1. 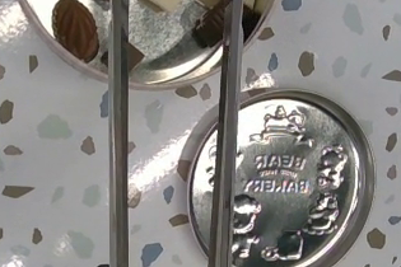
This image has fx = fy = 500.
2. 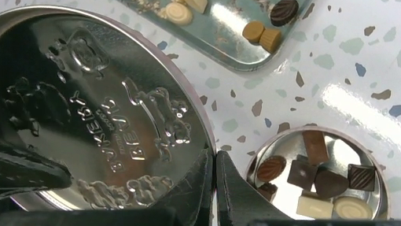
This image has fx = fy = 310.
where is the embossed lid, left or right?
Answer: left
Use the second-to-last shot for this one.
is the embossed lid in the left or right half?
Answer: right
